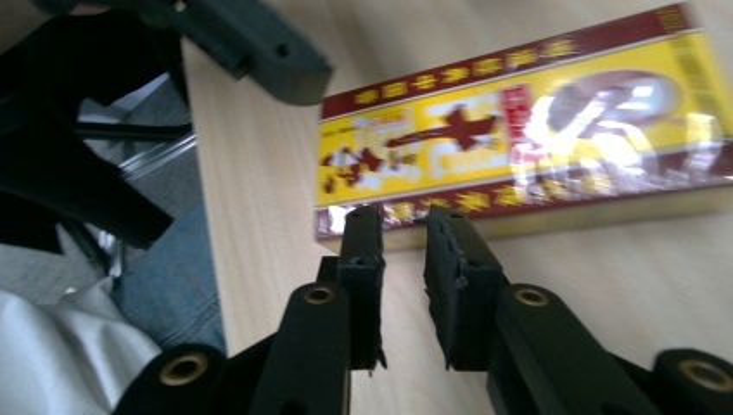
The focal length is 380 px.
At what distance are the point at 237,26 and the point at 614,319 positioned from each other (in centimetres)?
12.7

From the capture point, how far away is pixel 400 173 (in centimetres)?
12.3

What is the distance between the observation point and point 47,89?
254 millimetres

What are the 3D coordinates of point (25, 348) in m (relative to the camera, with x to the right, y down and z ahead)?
(-0.209, 0.086, 0.229)

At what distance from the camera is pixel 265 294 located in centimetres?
15.5

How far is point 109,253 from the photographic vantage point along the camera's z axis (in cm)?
111.5

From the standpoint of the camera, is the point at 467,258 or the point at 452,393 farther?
the point at 452,393

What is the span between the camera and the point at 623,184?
98 millimetres

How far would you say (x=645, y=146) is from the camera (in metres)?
0.10

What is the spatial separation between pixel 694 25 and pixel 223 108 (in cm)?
20.0

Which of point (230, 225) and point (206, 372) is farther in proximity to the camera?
point (230, 225)

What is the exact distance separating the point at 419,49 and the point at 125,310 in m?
0.30

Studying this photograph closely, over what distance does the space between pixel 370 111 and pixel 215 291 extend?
0.648 ft

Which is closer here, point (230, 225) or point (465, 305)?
point (465, 305)

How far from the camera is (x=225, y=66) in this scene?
0.10 meters

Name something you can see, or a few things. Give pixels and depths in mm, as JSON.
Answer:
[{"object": "yellow box", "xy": [526, 146], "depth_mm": 111}]

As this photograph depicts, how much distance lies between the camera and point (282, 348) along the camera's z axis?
5.3 centimetres

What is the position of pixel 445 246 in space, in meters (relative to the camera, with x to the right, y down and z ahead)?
(0.017, 0.008, 0.080)
